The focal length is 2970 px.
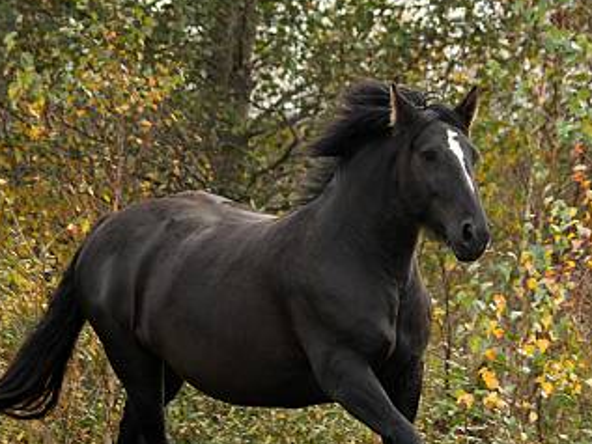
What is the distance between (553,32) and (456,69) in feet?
33.5

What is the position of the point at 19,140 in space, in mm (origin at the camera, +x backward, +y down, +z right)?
(-26943, -735, -2503)

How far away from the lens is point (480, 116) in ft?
77.5

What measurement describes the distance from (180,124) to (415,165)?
12.7 metres

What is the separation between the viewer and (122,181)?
21.6m

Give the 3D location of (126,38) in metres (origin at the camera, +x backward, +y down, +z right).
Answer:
(-21.42, -1.32, -1.22)

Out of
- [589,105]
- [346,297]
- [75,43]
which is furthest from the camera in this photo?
[75,43]

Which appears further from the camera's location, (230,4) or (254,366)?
(230,4)

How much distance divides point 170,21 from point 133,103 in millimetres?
5628

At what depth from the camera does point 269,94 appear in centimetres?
2807

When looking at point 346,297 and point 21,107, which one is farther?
point 21,107

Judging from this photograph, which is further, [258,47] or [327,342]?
[258,47]

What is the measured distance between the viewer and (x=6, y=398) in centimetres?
1787

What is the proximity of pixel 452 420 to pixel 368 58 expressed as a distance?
20.3 feet

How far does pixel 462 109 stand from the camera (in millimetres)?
14764

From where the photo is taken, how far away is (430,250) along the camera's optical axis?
2550cm

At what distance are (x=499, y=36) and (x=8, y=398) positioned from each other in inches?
387

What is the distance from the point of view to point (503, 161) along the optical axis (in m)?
21.7

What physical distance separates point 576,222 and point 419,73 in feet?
33.8

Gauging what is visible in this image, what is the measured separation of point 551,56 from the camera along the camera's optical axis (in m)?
18.3

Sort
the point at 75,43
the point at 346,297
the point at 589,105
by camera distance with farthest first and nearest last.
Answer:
1. the point at 75,43
2. the point at 589,105
3. the point at 346,297

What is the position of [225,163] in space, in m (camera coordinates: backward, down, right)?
(-27.43, -0.54, -0.65)

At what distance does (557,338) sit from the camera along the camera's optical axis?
17.1m
